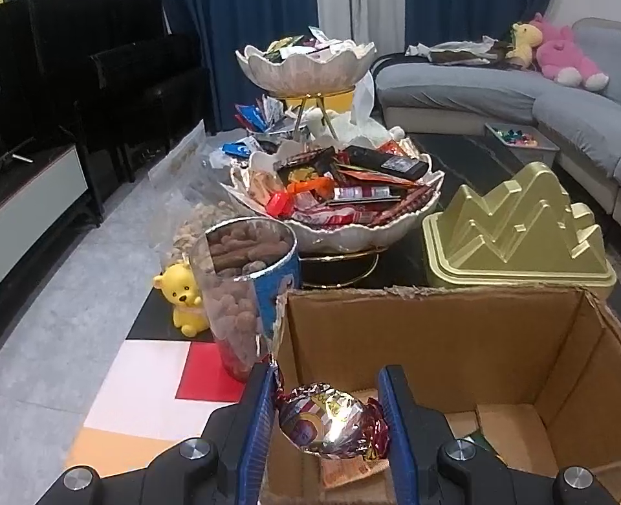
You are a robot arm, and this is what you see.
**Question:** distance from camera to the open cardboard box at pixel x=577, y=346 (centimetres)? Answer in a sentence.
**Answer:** The photo places the open cardboard box at pixel x=577, y=346 at a depth of 25.5 centimeters.

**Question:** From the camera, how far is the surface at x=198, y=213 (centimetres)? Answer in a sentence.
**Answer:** In this image, the depth of the surface at x=198, y=213 is roughly 48.6 centimeters.

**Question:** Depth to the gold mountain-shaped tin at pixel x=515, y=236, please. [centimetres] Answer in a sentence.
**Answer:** The depth of the gold mountain-shaped tin at pixel x=515, y=236 is 33.0 centimeters.

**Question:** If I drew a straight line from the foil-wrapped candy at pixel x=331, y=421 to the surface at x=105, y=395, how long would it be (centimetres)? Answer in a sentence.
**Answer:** In the real scene, the foil-wrapped candy at pixel x=331, y=421 and the surface at x=105, y=395 are separated by 37.4 centimeters, point to point.

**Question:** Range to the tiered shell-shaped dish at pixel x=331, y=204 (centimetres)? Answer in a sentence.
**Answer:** The distance from the camera to the tiered shell-shaped dish at pixel x=331, y=204 is 45.6 centimeters.

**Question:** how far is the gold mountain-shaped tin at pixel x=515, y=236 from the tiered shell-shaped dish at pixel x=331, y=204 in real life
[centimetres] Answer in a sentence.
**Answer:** The distance from the tiered shell-shaped dish at pixel x=331, y=204 to the gold mountain-shaped tin at pixel x=515, y=236 is 21.0 centimeters.

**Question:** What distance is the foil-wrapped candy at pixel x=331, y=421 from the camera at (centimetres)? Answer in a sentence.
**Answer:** From the viewpoint of this photo, the foil-wrapped candy at pixel x=331, y=421 is 10.5 centimeters away.

